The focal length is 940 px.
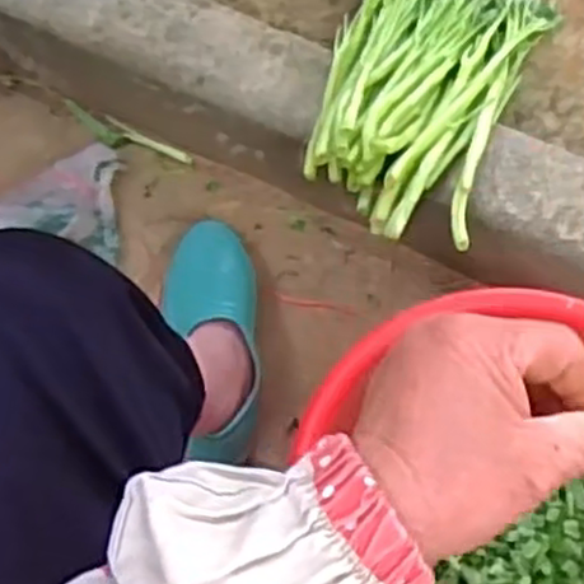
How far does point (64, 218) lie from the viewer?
0.933 meters

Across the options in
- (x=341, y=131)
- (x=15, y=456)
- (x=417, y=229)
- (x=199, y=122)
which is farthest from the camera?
(x=199, y=122)

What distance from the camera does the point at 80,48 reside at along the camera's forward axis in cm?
89.3

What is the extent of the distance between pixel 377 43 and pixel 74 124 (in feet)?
1.182

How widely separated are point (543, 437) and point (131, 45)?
66.8cm

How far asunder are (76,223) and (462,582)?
498 mm

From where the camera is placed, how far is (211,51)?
87.1 centimetres

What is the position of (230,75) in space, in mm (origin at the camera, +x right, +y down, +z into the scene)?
(-55, -197, 858)

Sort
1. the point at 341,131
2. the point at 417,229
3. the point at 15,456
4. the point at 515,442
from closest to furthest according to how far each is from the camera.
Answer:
the point at 515,442 < the point at 15,456 < the point at 341,131 < the point at 417,229

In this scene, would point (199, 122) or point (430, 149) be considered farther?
point (199, 122)

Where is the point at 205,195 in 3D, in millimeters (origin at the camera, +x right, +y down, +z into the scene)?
(-90, -101, 982)

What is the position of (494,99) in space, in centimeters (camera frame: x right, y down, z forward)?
(17.5, -16.6, 81.1)

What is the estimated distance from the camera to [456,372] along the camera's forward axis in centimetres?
31.1

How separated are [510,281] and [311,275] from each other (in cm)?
19.2

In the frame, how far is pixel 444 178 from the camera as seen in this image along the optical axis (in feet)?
2.640

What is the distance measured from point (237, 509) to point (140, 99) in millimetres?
686

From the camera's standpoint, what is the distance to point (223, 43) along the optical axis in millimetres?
869

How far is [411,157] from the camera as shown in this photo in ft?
2.558

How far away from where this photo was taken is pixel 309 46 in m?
0.881

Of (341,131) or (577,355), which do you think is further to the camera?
(341,131)

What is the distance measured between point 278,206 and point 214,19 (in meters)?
0.193

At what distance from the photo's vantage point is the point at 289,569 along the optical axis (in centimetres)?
29.0

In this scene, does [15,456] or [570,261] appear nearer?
[15,456]
